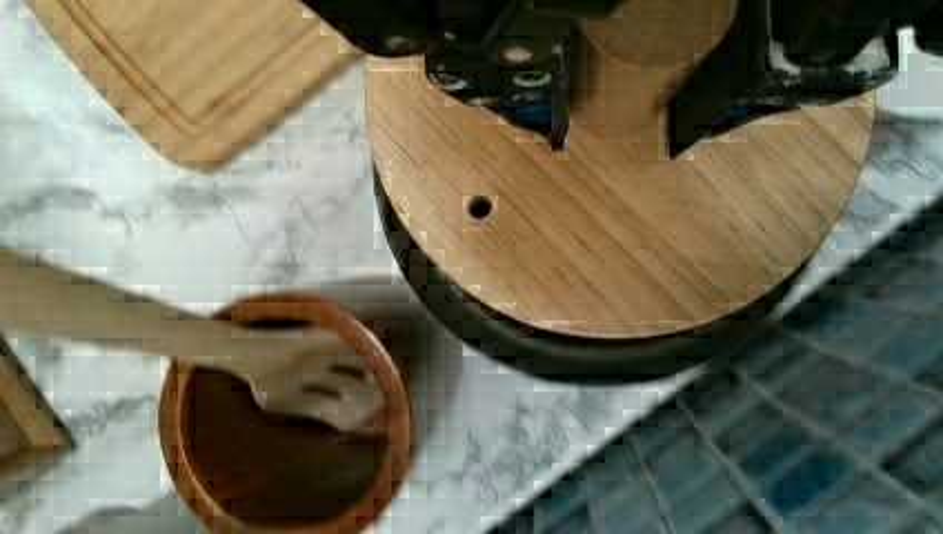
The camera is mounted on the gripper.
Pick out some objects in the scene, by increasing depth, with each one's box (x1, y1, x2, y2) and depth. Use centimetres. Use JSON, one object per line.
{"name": "brown wooden bowl", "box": [160, 294, 411, 534], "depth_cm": 26.6}
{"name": "slotted wooden spatula", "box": [0, 247, 383, 432], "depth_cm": 27.8}
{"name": "wooden cutting board", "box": [29, 0, 358, 169], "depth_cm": 36.7}
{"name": "wooden tray", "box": [0, 338, 73, 483], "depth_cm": 37.8}

